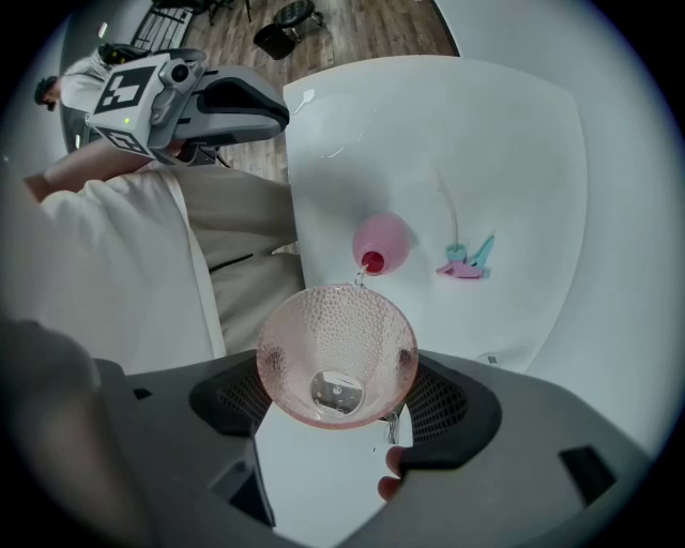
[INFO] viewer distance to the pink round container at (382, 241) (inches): 5.8
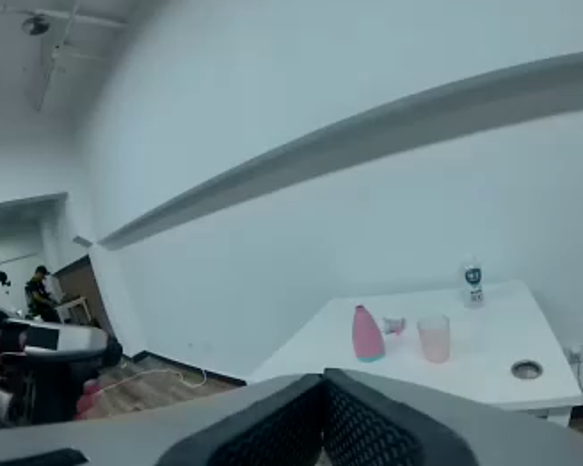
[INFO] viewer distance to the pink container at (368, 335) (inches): 24.9
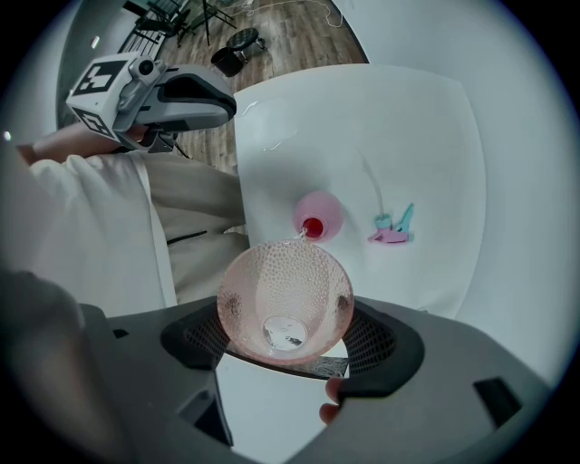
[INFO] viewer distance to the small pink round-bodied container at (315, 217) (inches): 5.1
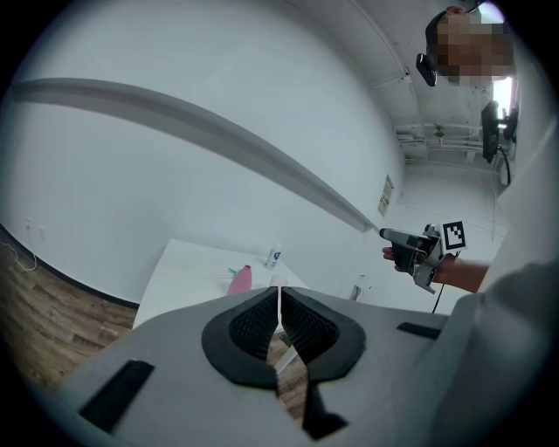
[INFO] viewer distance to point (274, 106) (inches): 24.8
